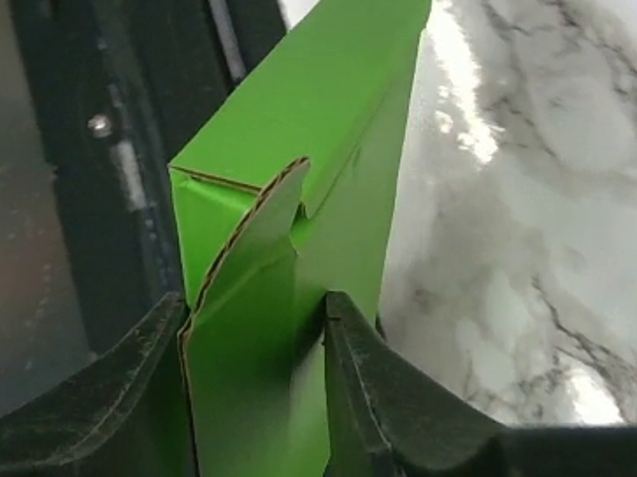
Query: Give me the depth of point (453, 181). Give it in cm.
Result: 24.9 centimetres
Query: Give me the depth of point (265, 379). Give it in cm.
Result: 13.2 centimetres
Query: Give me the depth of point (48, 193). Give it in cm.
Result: 36.3 centimetres
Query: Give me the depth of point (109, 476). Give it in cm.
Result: 7.1 centimetres
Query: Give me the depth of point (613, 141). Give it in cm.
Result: 22.1 centimetres
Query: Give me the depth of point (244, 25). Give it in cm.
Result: 29.8 centimetres
